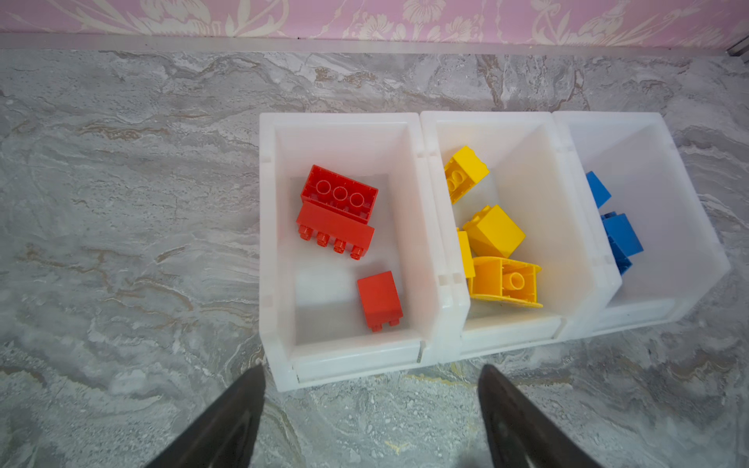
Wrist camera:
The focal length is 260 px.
[request] If this image is rotated 90 degrees clockwise, would the yellow brick seen at (495, 234) end up above or below the gripper?
[reply] below
[request] If someone behind the camera can't find the yellow brick seen at (495, 234), should I say check to the right or left of the long red lego seen at (321, 220)?
[reply] right
